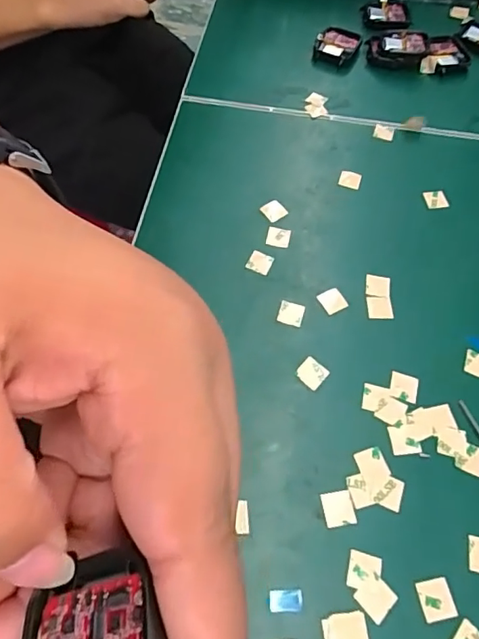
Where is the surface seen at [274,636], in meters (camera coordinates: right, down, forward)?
(0.016, 0.140, 0.262)

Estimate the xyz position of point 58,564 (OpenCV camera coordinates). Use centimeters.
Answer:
(-4.0, 5.2, 12.2)

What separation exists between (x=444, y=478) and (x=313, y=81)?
0.325 m

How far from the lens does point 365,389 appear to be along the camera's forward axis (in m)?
0.312

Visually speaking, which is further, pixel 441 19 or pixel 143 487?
pixel 441 19

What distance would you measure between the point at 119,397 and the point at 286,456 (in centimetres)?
20.1

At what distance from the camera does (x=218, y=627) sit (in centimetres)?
11.0

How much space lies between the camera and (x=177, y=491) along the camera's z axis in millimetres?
109

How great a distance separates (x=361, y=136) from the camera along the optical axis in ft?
1.315

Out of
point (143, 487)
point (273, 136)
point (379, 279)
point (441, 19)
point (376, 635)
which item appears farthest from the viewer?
point (441, 19)

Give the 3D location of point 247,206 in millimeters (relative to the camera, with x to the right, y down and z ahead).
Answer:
(6, -86, 368)

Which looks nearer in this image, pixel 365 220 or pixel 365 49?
pixel 365 220

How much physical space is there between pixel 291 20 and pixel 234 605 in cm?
50.6

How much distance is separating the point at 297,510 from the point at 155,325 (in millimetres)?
202

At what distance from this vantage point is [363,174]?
0.384m

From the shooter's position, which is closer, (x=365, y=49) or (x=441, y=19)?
(x=365, y=49)

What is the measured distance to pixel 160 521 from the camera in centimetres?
10.8

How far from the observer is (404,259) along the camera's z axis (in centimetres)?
35.2

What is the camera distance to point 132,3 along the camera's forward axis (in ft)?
1.570

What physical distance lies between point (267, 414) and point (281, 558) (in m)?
0.068

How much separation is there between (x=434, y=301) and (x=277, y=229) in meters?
0.114

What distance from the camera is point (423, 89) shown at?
1.398ft

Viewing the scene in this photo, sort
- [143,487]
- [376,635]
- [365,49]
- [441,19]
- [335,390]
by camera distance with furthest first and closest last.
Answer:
[441,19]
[365,49]
[335,390]
[376,635]
[143,487]
